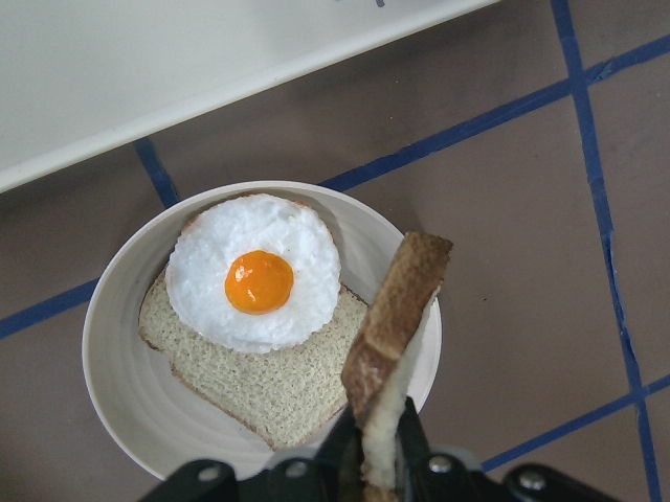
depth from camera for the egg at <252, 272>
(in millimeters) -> 250 mm
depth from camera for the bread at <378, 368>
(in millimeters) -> 141 mm
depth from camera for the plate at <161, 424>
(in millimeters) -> 288 mm
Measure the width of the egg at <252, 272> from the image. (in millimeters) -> 92 mm
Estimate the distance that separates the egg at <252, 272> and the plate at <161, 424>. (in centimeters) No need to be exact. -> 12 cm
